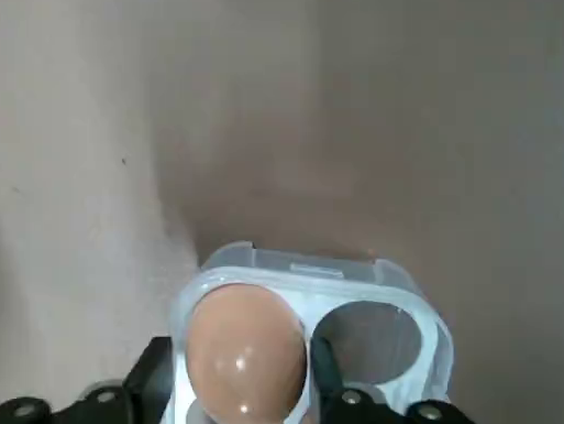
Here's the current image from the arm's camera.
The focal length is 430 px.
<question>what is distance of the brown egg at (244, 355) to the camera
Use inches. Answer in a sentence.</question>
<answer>The brown egg at (244, 355) has a depth from the camera of 5.2 in.</answer>
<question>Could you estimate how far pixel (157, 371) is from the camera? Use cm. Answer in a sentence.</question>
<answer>Along the camera's viewing axis, pixel (157, 371) is 12.6 cm out.</answer>
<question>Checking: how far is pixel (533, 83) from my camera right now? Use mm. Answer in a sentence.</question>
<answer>Pixel (533, 83) sits 161 mm from the camera.</answer>
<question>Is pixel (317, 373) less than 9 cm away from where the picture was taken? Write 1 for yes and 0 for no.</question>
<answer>0</answer>
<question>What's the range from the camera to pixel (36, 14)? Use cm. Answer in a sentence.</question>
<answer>Looking through the camera, pixel (36, 14) is about 16.2 cm away.</answer>
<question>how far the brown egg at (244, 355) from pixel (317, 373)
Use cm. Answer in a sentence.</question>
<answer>The distance separating the brown egg at (244, 355) and pixel (317, 373) is roughly 2.4 cm.</answer>
